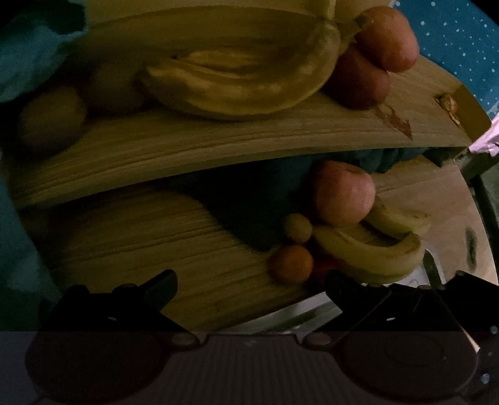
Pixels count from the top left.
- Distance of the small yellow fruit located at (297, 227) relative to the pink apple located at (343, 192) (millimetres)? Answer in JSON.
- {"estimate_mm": 47}
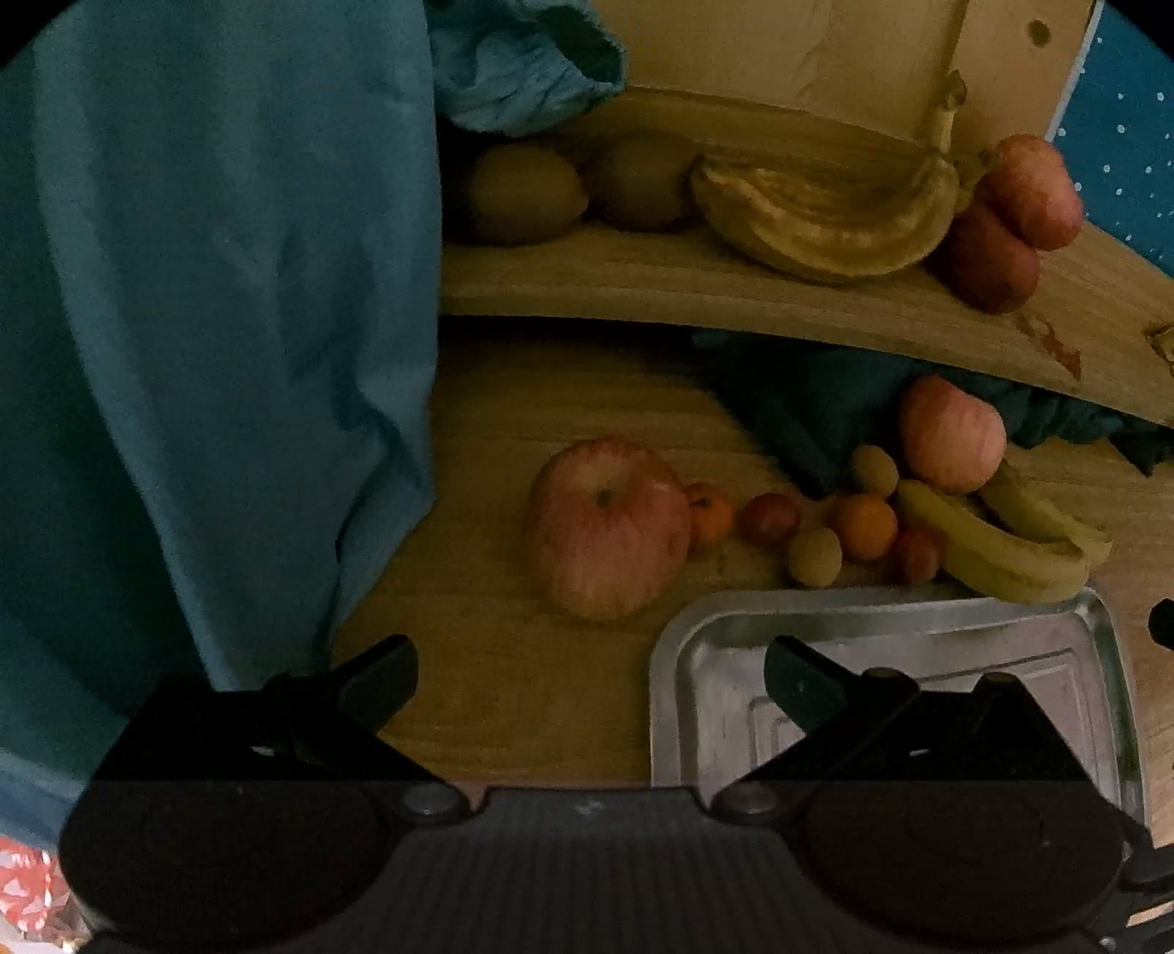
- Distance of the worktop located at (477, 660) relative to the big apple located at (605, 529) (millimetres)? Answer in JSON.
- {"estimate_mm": 75}
